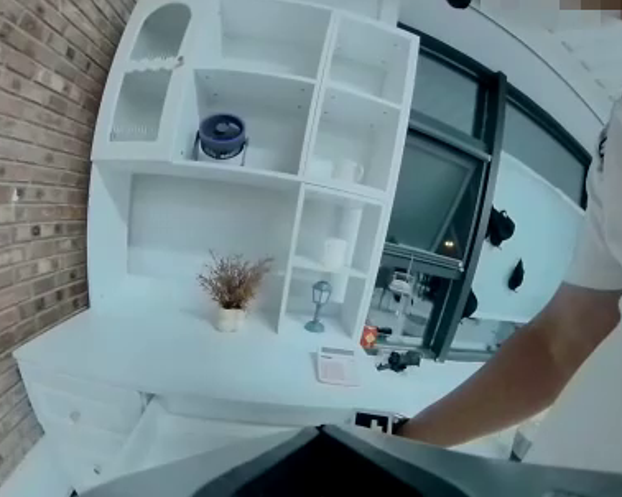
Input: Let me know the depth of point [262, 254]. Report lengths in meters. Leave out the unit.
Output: 1.030
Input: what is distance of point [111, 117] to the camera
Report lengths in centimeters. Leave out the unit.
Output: 67.3
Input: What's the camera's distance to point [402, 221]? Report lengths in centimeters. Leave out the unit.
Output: 157.5
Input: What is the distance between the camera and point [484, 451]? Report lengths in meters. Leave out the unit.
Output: 1.072
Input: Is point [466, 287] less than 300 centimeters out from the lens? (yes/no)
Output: yes
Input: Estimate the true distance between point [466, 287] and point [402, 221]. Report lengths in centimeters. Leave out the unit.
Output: 64.7
